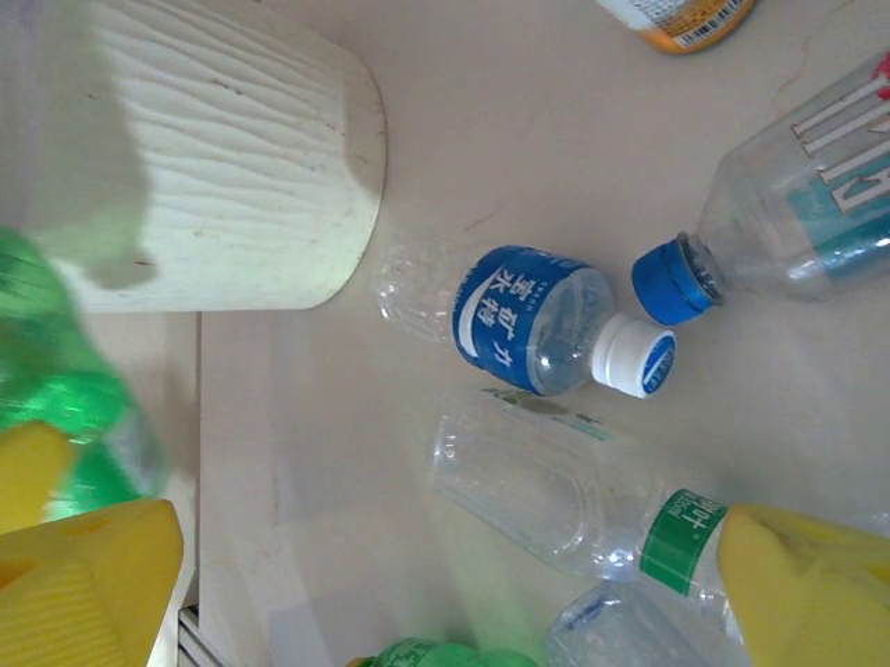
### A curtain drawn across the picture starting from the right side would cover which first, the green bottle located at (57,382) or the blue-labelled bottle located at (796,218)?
The blue-labelled bottle

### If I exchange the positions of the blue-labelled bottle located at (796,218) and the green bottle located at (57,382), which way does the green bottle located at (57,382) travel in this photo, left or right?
Right

